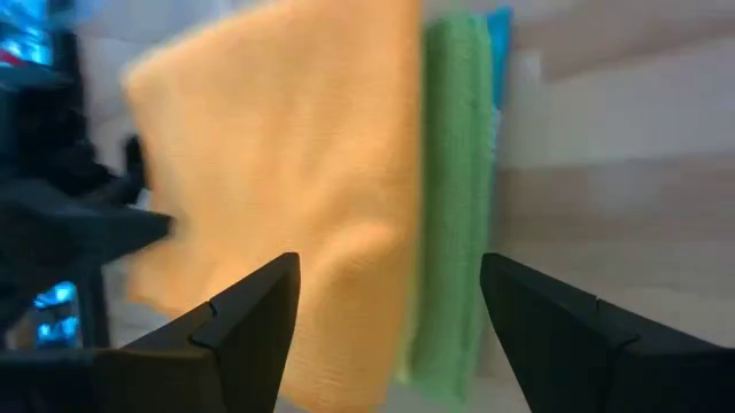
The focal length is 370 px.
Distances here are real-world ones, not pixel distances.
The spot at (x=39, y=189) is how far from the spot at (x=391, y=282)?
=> It comes to 0.193 m.
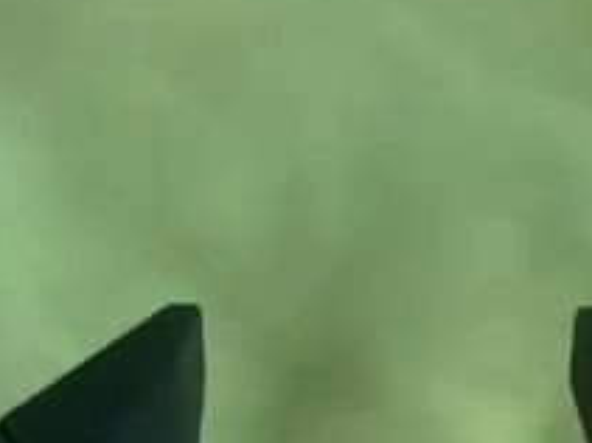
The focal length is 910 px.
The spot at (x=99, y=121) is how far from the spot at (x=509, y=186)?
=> It comes to 0.075 m.
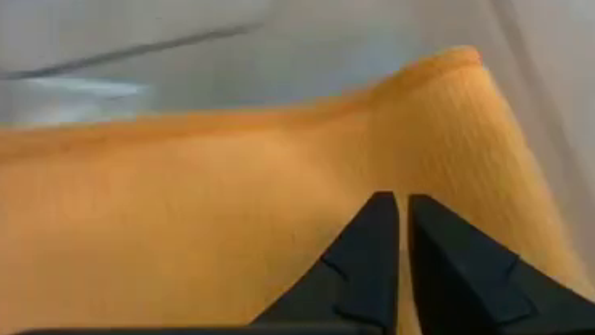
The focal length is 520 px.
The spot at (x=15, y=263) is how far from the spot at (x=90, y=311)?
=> It comes to 0.026 m.
